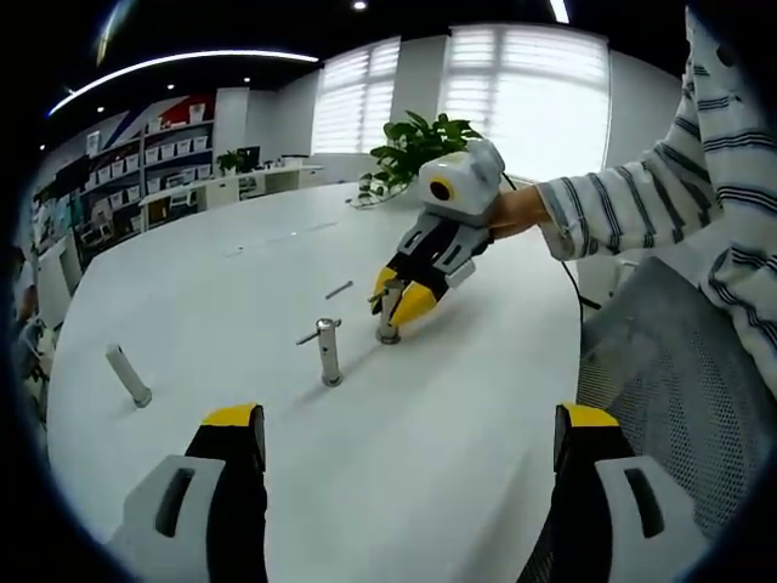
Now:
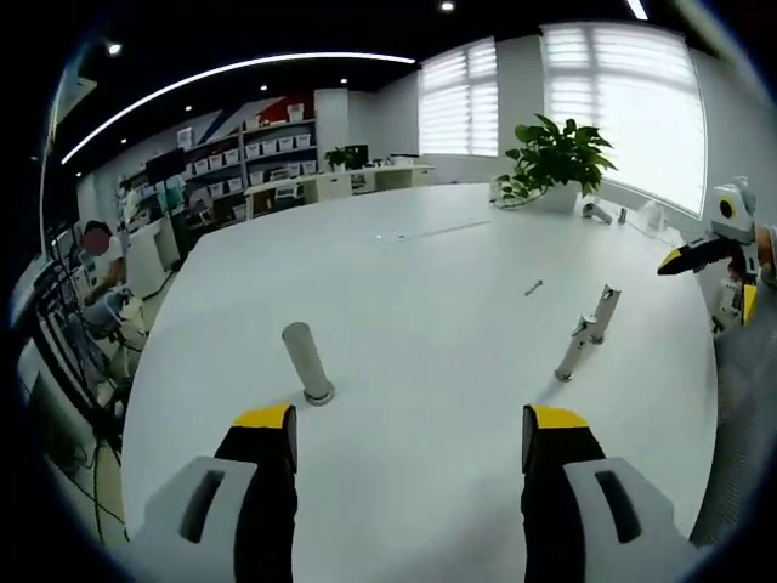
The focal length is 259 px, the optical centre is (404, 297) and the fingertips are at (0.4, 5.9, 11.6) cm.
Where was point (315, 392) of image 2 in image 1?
[136, 398]
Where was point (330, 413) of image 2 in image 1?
[147, 414]
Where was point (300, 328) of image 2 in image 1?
[114, 349]
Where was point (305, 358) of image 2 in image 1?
[124, 371]
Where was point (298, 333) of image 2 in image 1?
[113, 353]
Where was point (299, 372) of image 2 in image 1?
[123, 383]
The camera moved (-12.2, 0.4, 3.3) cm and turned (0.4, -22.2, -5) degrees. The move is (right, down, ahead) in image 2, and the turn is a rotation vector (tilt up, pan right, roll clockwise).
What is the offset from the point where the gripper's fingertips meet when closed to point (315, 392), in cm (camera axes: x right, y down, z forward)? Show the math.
Same point in image 1: (136, 398)
Lens distortion: too large to triangulate
Depth by eye ≈ 17.5 cm
Right of the camera ≈ -6.7 cm
Down from the camera ≈ 7.1 cm
From the fingertips = (right, down, depth) − fingertips = (-6.7, 7.1, 17.5) − (0.4, 5.9, 11.6) = (-7.1, 1.2, 5.9) cm
Between the fingers? no
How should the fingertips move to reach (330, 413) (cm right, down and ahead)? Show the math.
Same point in image 1: (147, 414)
Lens distortion: too large to triangulate
Depth by eye ≈ 17.0 cm
Right of the camera ≈ -5.4 cm
Down from the camera ≈ 8.5 cm
From the fingertips = (right, down, depth) − fingertips = (-5.4, 8.5, 17.0) − (0.4, 5.9, 11.6) = (-5.8, 2.6, 5.4) cm
Between the fingers? no
